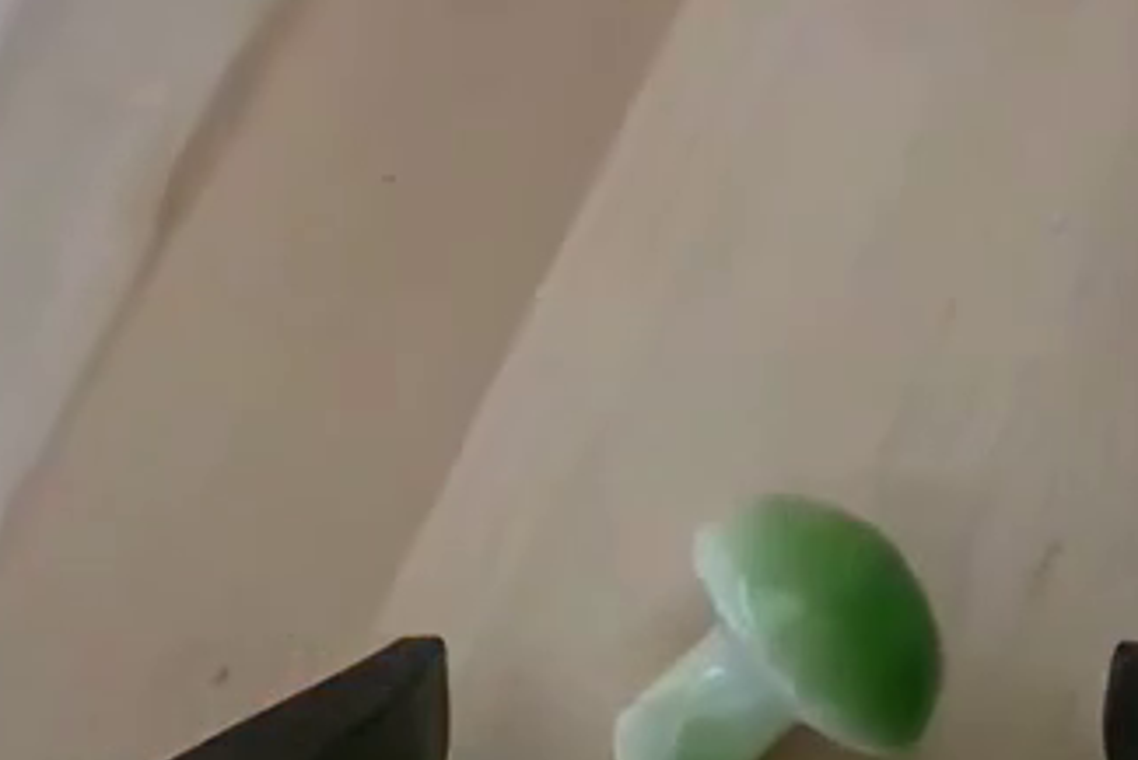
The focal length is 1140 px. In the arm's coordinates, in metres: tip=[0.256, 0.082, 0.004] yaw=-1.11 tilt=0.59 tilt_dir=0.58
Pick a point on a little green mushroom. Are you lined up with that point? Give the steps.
Little green mushroom: pixel (789, 653)
Spot straight below the gripper: (790, 690)
Gap right in the picture ~ 0.000 m
Gap up in the picture ~ 0.004 m
Picture right, in the arm's axes = (cos(yaw), sin(yaw)) = (cos(-1.11), sin(-1.11)) = (0.445, -0.896)
Picture up, in the arm's axes = (-sin(yaw), cos(yaw)) = (0.896, 0.445)
Move = gap right * picture right + gap up * picture up = 0.000 * (0.445, -0.896) + 0.004 * (0.896, 0.445) = (0.004, 0.002) m
New position = tip + move = (0.256, 0.082) + (0.004, 0.002) = (0.260, 0.084) m
Distance to move = sqrt(0.004**2 + 0.002**2) = 0.004 m
Lined up (within 0.02 m)? 0.004 < 0.02, so yes
